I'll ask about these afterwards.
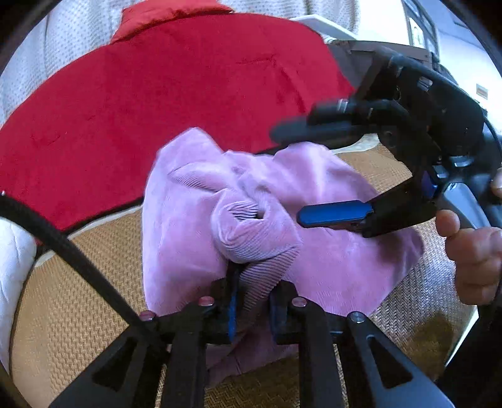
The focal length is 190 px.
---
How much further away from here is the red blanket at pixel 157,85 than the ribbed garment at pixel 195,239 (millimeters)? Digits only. 255
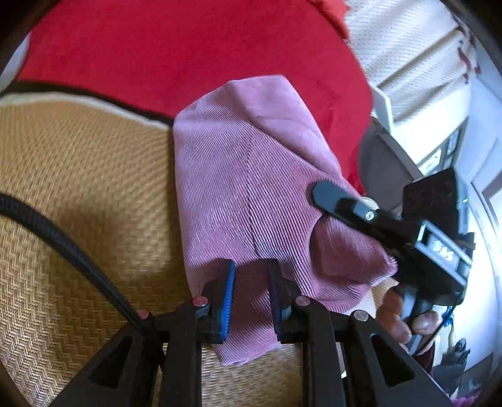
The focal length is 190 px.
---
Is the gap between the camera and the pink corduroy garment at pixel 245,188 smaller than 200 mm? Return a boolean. True
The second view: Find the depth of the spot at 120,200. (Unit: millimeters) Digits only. 140
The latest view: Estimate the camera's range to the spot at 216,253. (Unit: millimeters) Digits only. 120
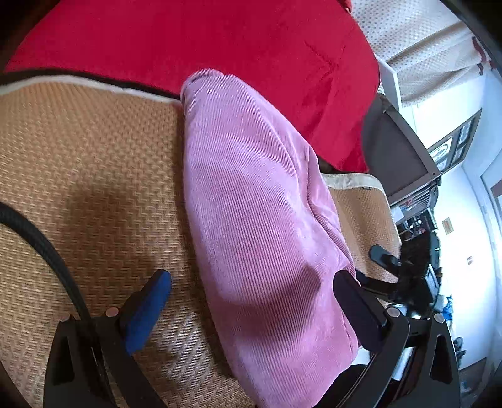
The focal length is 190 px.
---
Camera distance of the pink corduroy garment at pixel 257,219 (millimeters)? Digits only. 125
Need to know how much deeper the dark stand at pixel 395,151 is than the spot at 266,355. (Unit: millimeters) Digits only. 644
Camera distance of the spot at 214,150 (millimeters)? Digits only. 146
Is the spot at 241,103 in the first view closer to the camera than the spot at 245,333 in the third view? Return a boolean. False
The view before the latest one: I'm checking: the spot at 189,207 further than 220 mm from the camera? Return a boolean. False
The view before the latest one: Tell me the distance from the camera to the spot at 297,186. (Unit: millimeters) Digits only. 124
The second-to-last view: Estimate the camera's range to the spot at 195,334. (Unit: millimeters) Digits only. 57
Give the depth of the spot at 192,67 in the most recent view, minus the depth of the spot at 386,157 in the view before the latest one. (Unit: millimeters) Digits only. -566
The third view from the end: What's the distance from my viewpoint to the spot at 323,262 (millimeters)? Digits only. 134
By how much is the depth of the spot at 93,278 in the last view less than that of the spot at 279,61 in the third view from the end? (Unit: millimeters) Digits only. 346
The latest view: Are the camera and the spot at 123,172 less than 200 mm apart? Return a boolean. True
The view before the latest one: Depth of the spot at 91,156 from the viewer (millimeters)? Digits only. 126
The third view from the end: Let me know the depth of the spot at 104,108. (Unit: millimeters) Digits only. 337
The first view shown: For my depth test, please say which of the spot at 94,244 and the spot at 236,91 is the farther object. spot at 236,91
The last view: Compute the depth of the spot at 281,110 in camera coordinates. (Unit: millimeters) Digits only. 404
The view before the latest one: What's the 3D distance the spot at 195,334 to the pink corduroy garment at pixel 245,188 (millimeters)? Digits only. 96
